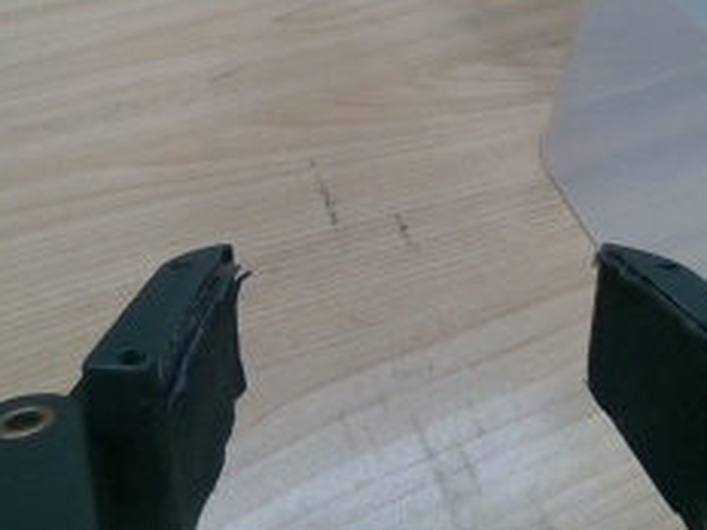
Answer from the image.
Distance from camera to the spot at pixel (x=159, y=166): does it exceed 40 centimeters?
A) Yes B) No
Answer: B) No
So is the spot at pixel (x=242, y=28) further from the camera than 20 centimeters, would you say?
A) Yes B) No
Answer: A) Yes
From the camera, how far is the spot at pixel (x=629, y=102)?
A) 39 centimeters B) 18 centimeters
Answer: B) 18 centimeters
